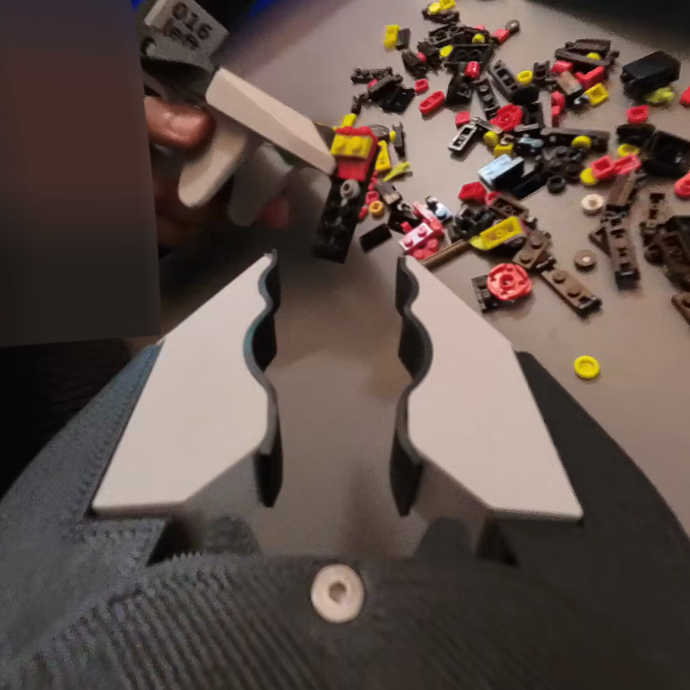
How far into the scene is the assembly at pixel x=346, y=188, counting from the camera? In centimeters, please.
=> The estimated depth of the assembly at pixel x=346, y=188 from the camera is 15.8 cm.
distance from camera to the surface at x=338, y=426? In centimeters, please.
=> From where the picture was taken, the surface at x=338, y=426 is about 19.5 cm away.
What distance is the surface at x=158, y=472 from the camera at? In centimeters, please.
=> The camera's distance to the surface at x=158, y=472 comes out to 7.0 cm.
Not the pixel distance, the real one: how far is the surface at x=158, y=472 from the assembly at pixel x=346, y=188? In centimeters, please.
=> Measured point to point, the surface at x=158, y=472 and the assembly at pixel x=346, y=188 are 12.3 cm apart.
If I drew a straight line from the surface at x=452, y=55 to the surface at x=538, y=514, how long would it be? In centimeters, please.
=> Measured in 3D, the distance from the surface at x=452, y=55 to the surface at x=538, y=514 is 26.7 cm.
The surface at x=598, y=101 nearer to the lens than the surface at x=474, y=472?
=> no
